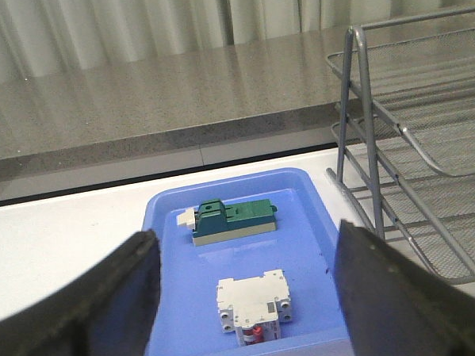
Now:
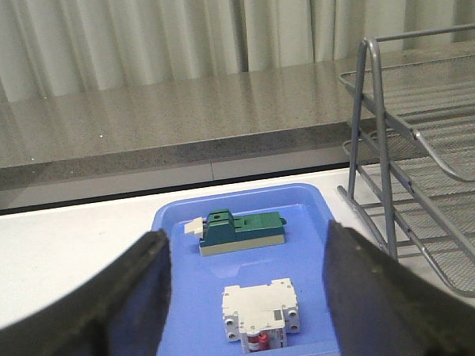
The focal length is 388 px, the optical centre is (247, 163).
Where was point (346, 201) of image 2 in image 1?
[335, 184]
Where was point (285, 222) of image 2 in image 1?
[275, 209]
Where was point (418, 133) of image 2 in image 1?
[405, 128]
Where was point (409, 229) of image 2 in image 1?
[396, 218]
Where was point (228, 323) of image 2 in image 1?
[223, 316]
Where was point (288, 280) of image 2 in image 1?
[280, 271]
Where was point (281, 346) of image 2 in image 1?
[276, 337]
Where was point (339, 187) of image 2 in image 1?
[327, 170]
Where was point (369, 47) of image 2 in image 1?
[356, 36]
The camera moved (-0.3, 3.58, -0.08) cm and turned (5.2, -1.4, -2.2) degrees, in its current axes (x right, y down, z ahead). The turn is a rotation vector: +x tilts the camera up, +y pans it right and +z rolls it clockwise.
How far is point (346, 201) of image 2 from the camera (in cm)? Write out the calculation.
Match in image 1: (335, 184)
Lens distortion: small
Without the rotation = (335, 184) rotated by (-5.2, 1.4, 2.2) degrees = (344, 223)
Disparity in y = 223 - 201 = 22 px
Pixels from centre = 223 - 163 = 60 px
Depth = (focal length × move down - pixels from centre × move ahead) / disparity = (388 × 3.58 - 60 × (-0.08)) / 22 = (1389.04 - (-4.8)) / 22 = 1393.84 / 22 = 63.4 cm
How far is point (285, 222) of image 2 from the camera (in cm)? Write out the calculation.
Match in image 1: (275, 209)
Lens distortion: small
Without the rotation = (275, 209) rotated by (-5.2, 1.4, 2.2) degrees = (283, 247)
Disparity in y = 247 - 222 = 25 px
Pixels from centre = 247 - 163 = 84 px
Depth = (focal length × move down - pixels from centre × move ahead) / disparity = (388 × 3.58 - 84 × (-0.08)) / 25 = (1389.04 - (-6.72)) / 25 = 1395.76 / 25 = 55.8 cm
